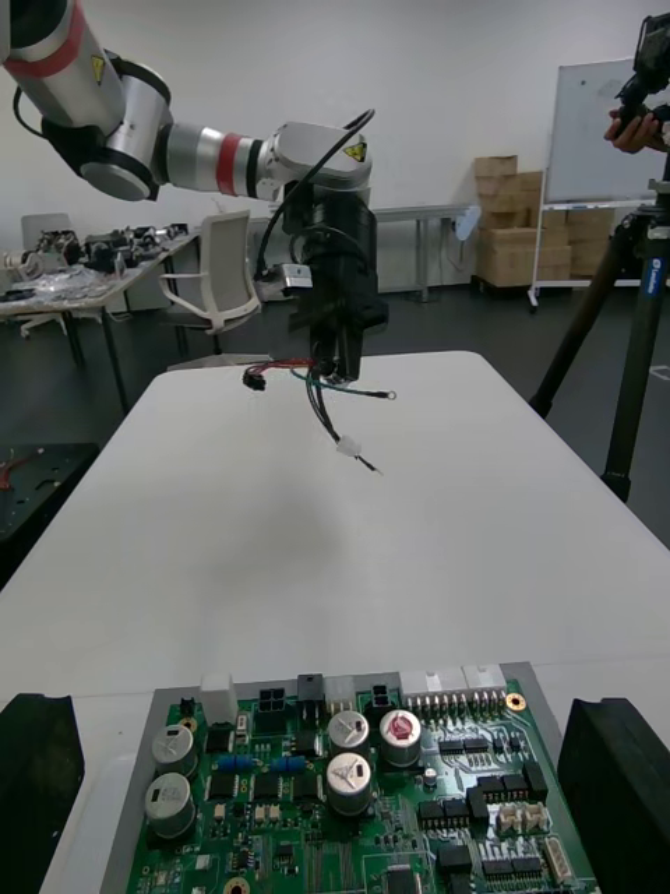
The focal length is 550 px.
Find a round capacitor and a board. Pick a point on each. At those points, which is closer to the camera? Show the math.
Round capacitor: at (348, 780), depth ≈ 21.3 cm
Board: at (579, 159), depth ≈ 412.3 cm
Comparison: 21.3 < 412.3
Closer: round capacitor
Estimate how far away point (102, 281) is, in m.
2.620
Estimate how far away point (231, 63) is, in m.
4.238
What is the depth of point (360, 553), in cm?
60.5
